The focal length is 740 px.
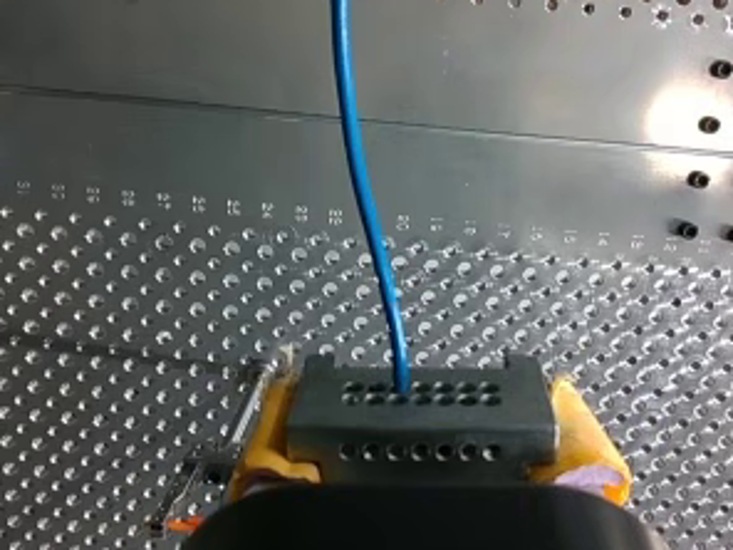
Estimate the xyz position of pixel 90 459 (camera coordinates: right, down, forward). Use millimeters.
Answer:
(-179, 120, 493)

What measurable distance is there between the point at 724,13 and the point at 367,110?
20.0 cm

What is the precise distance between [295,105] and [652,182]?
8.22 inches

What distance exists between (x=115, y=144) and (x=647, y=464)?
0.384 m

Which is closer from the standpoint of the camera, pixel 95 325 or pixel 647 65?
pixel 647 65

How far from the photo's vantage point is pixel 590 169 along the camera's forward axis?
1.397ft

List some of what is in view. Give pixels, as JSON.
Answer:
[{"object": "grey connector", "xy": [427, 405]}, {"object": "cable", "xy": [365, 201]}]

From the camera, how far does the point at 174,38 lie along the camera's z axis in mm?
418

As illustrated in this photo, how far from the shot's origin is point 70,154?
0.439 metres

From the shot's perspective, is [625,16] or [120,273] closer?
[625,16]

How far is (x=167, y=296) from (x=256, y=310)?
0.054 m

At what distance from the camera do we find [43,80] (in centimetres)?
42.8

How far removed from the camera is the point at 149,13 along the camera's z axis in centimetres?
41.6

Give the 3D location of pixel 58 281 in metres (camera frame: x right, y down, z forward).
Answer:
(-0.184, 0.004, 0.460)

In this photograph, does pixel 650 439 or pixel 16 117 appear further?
pixel 650 439

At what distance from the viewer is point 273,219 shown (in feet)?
1.455

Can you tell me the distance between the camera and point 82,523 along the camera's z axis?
0.507 m

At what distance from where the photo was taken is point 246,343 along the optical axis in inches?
18.33
